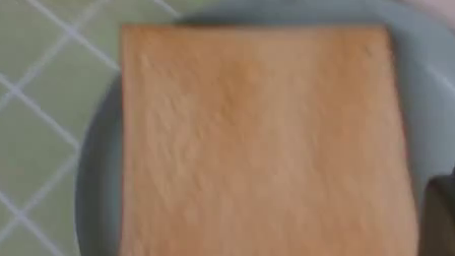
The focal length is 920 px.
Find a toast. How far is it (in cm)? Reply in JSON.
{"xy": [270, 210], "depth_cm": 36.2}
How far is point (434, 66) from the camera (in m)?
0.40
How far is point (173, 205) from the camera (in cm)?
37.0
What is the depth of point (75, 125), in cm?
43.6
